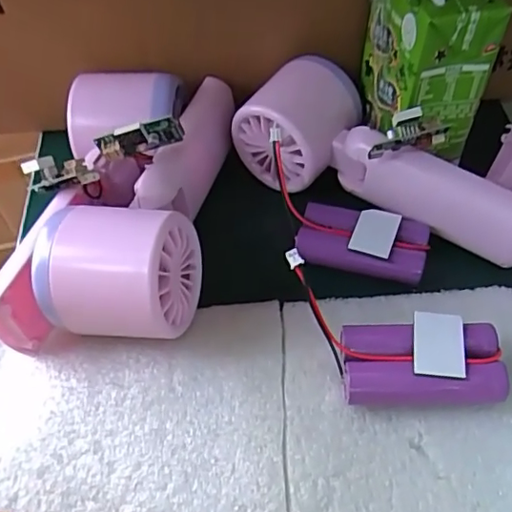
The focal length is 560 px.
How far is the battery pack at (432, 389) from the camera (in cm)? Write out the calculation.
Opposite edges: (344, 368), (504, 364)
True span ≈ 6.9 cm
Apparent span = √((504 - 344)² + (368 - 364)²) = 160 px
Depth = focal length × true span / apparent span = 560 × 6.9 / 160 = 24.1 cm
